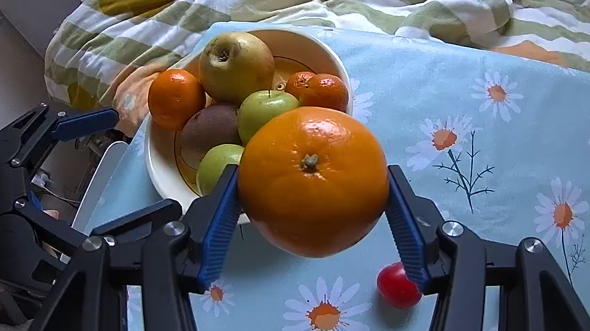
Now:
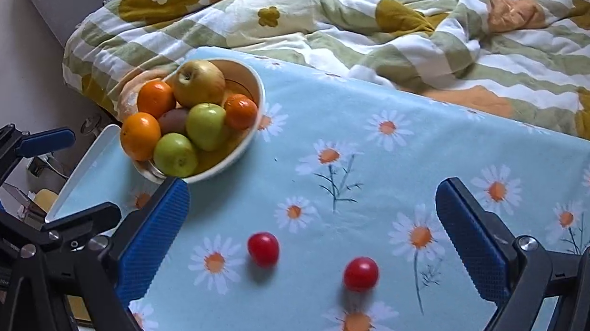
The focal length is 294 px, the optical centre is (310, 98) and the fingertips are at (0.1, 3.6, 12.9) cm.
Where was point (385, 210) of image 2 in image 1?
[524, 194]
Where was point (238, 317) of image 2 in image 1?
out of view
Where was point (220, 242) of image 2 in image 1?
[326, 288]
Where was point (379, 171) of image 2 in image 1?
[504, 148]
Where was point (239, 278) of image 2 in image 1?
[367, 330]
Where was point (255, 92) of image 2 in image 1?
[322, 67]
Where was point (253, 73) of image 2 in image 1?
[314, 41]
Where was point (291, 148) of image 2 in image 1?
[391, 135]
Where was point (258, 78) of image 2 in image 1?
[325, 46]
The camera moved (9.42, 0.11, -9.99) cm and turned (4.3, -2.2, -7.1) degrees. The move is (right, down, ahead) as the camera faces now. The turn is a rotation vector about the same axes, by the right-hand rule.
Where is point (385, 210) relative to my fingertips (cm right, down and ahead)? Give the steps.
In image 1: (524, 194)
Lens distortion: too large to triangulate
Depth ≈ 26.7 cm
Right of the camera ≈ 7.4 cm
Down from the camera ≈ 11.1 cm
From the fingertips = (right, down, depth) - fingertips = (7.4, 11.1, 26.7) - (0.1, 3.6, 12.9) = (7.3, 7.5, 13.8) cm
If I closed now, would that point be between the fingertips? no
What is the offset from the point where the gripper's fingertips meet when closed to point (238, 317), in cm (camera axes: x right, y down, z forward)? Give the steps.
In image 1: out of view, so can't triangulate
Depth ≈ 21.5 cm
Right of the camera ≈ -6.8 cm
Down from the camera ≈ 20.8 cm
From the fingertips = (right, down, depth) - fingertips = (-6.8, 20.8, 21.5) - (0.1, 3.6, 12.9) = (-6.9, 17.2, 8.6) cm
If I closed now, would that point be between the fingertips? no
